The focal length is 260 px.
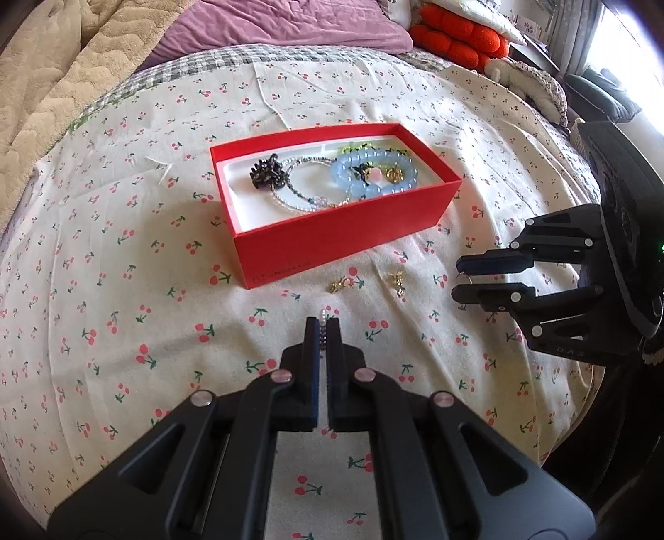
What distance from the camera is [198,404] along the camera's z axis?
0.198 feet

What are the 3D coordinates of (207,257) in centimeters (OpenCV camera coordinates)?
(-8.0, -0.3, 16.8)

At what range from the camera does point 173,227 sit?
0.175 meters

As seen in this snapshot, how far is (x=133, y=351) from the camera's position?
12.6cm

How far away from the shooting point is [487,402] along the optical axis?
13.4 centimetres

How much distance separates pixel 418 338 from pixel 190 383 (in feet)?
0.492

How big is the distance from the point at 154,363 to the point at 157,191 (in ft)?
0.500

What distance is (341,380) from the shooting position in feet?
0.248

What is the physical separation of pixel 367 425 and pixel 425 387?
0.099 metres

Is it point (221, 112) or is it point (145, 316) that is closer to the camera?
point (145, 316)

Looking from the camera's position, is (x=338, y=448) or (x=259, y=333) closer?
(x=338, y=448)

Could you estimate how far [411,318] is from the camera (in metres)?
0.171

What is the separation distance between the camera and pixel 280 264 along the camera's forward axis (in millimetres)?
159

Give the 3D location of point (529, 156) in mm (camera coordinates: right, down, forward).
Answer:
(386, -196, 325)

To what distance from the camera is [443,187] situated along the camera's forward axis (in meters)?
0.170

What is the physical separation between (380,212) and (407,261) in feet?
0.182

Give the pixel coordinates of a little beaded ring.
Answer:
[323,312]

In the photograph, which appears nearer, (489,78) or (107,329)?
(107,329)
